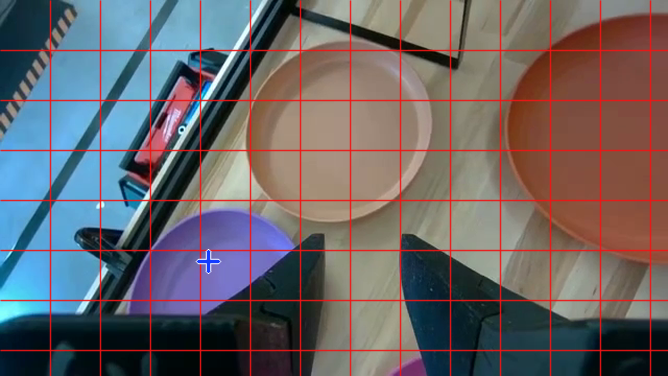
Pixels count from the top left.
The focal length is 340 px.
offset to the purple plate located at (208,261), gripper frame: Left: 14.2 cm; down: 13.0 cm; forward: 20.2 cm
